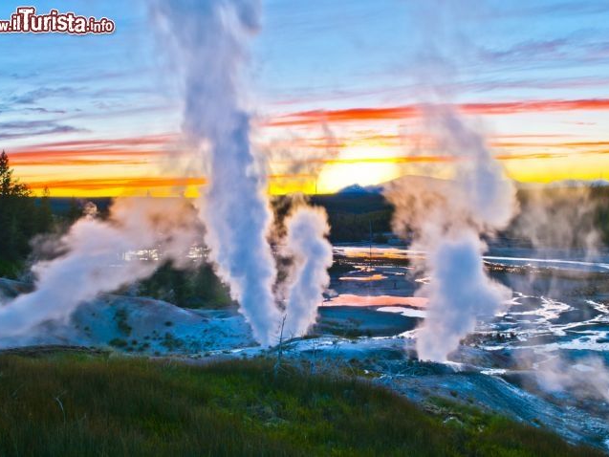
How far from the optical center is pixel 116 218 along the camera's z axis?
137 ft

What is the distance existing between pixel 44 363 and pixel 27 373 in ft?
4.36

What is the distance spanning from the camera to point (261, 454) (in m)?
6.83

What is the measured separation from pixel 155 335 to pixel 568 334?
22963 mm

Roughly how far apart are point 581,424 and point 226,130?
21518 millimetres

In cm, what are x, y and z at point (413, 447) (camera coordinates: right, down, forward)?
(151, 305, 846)

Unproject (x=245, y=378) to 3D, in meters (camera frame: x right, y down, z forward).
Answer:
(-1.14, 2.88, 11.78)

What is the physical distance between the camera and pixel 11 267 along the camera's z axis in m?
62.0

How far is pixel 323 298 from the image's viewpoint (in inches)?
1992

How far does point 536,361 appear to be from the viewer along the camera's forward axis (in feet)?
88.4

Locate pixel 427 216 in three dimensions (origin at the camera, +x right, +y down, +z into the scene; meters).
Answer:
(7.48, -0.72, 36.93)

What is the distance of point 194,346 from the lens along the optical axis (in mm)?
32171

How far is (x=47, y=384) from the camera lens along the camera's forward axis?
890cm

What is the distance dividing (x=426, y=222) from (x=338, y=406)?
28.5m

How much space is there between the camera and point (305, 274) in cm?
3875

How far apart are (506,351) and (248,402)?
70.8 ft

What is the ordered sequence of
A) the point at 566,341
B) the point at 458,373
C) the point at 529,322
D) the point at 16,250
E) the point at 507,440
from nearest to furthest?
the point at 507,440 < the point at 458,373 < the point at 566,341 < the point at 529,322 < the point at 16,250

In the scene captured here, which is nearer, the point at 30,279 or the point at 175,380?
the point at 175,380

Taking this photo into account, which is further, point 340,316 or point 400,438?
point 340,316

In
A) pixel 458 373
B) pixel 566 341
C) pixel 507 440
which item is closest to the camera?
pixel 507 440

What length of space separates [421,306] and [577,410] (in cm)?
2605

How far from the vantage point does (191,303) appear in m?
56.7

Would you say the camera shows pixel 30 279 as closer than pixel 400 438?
No
